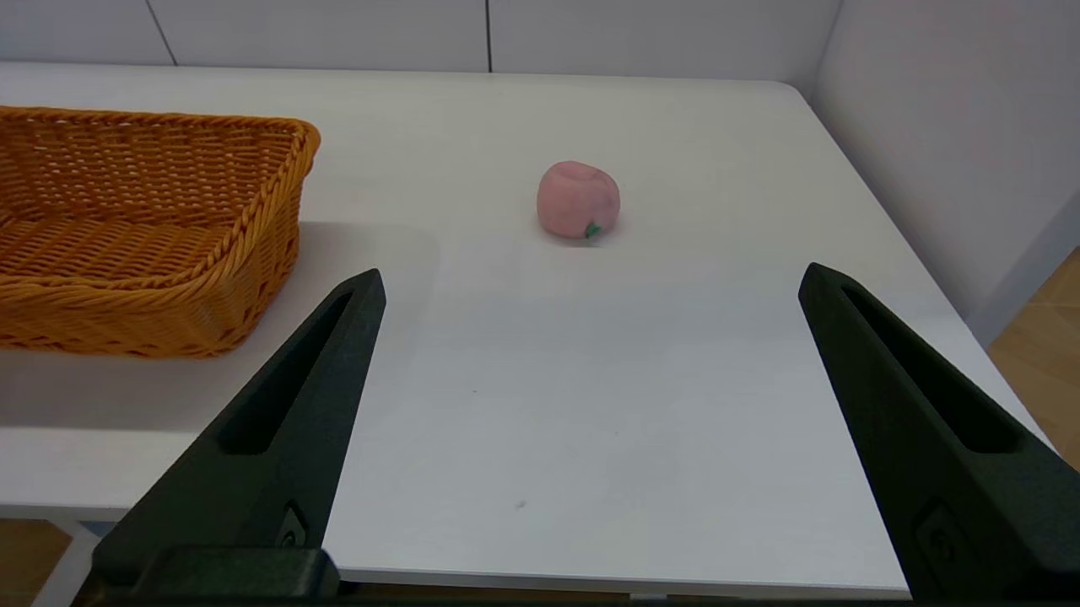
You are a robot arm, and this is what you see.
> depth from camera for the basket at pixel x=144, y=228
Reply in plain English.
Roughly 40.7 cm.
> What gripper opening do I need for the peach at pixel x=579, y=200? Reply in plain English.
I'd estimate 6.2 cm.
